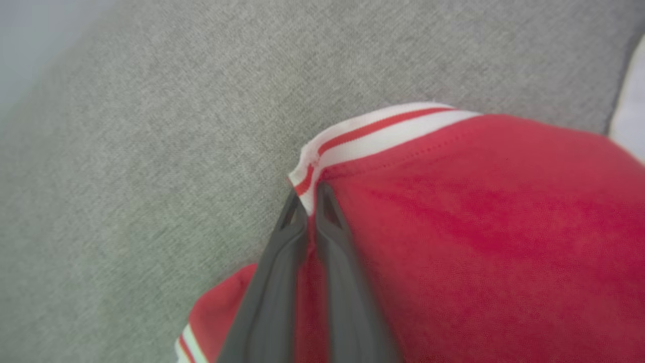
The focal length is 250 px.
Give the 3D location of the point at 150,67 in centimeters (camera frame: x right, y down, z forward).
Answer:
(-7.5, -4.6, 10.4)

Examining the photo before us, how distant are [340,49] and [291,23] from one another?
0.90 inches

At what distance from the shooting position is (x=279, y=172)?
0.089 m

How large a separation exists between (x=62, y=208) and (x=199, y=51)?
9.4 cm

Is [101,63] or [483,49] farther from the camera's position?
[101,63]

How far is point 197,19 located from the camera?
102 millimetres

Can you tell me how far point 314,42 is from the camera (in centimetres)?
9.2

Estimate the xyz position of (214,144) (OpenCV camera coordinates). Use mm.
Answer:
(-42, -11, 94)

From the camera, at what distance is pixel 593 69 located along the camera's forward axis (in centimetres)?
7.7

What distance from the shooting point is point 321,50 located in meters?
0.091

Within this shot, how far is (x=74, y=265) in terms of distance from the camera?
0.326 feet

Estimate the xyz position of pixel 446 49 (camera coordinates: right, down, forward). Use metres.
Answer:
(0.043, -0.043, 0.084)

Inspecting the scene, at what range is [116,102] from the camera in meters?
0.105

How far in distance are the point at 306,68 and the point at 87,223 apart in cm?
11.3

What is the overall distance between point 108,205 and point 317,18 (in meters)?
0.115

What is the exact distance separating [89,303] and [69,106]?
9.0cm

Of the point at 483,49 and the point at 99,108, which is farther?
the point at 99,108

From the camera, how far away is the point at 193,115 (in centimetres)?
9.7

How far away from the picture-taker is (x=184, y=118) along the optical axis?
0.098 meters
